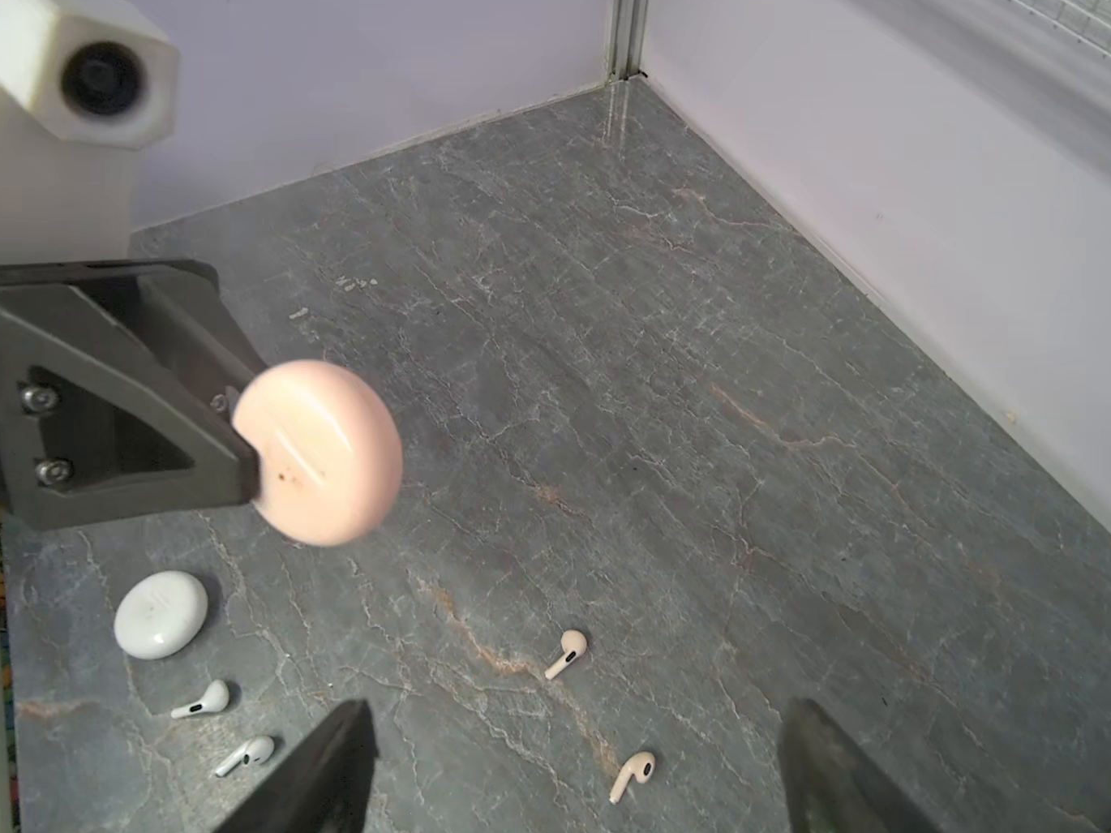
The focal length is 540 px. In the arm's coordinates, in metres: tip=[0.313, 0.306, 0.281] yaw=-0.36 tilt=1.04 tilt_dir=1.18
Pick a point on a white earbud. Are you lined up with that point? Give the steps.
White earbud: at (218, 693)
Spot straight below the gripper: (549, 781)
Offset right in the picture ≈ -0.198 m
Offset up in the picture ≈ 0.039 m
Picture right, in the arm's axes = (cos(yaw), sin(yaw)) = (cos(-0.36), sin(-0.36)) = (0.936, -0.352)
Picture up, in the arm's axes = (-sin(yaw), cos(yaw)) = (0.352, 0.936)
Move = offset right × picture right + offset up × picture up = -0.198 × (0.936, -0.352) + 0.039 × (0.352, 0.936) = (-0.172, 0.106) m
New position = tip + move = (0.313, 0.306) + (-0.172, 0.106) = (0.141, 0.412) m
Distance to move = √((-0.172)² + 0.106²) = 0.202 m
Lined up (within 0.02 m)? 0.202 ≥ 0.02, so no
